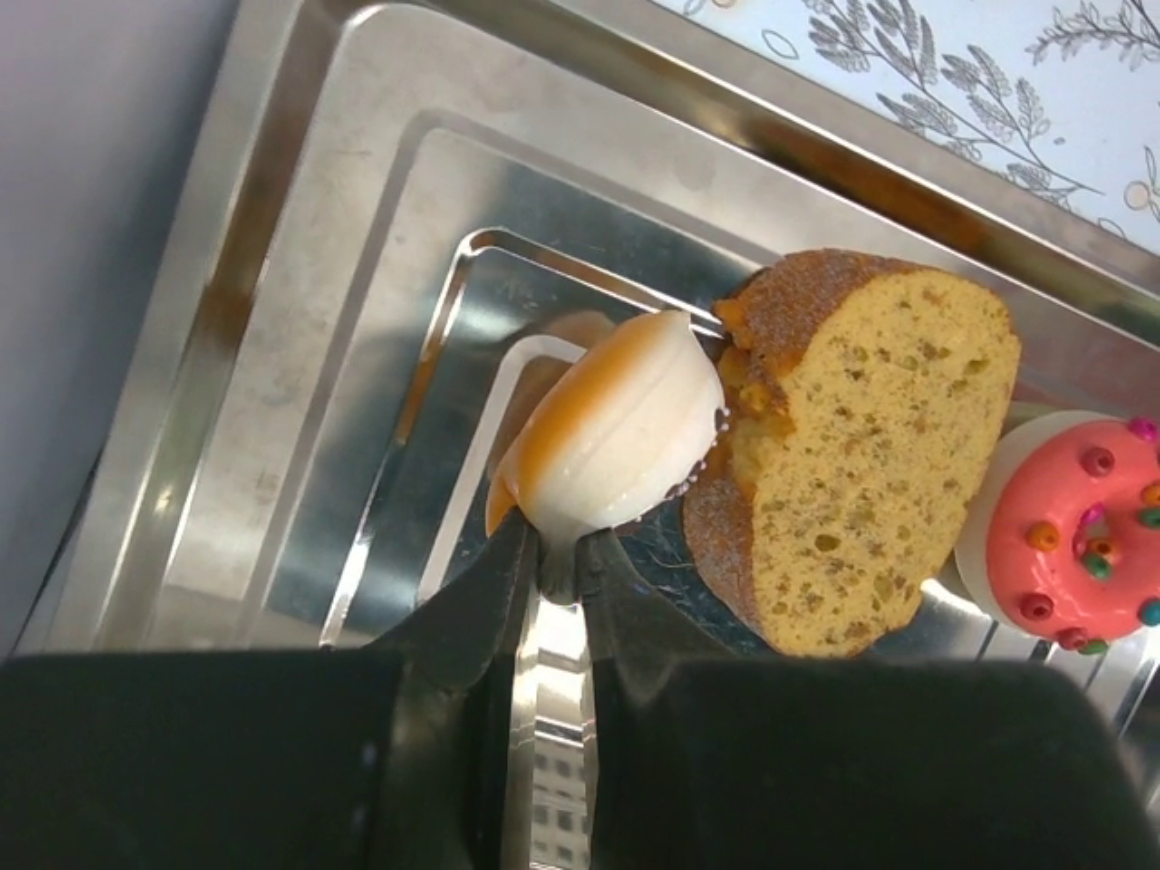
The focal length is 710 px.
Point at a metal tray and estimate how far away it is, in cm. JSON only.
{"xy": [425, 180], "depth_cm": 18.3}
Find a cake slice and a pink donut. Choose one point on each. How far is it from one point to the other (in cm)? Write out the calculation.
Cake slice: at (867, 367), depth ≈ 18.1 cm
Pink donut: at (1057, 551), depth ≈ 19.1 cm
Difference in the image plane ≈ 7.5 cm
Depth difference = 19.1 − 18.1 = 1.0 cm
Distance = √(difference in the image plane² + depth difference²) = √(7.5² + 1.0²) = 7.6 cm
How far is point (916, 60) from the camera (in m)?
0.20
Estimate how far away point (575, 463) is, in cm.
12.8
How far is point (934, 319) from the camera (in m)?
0.18
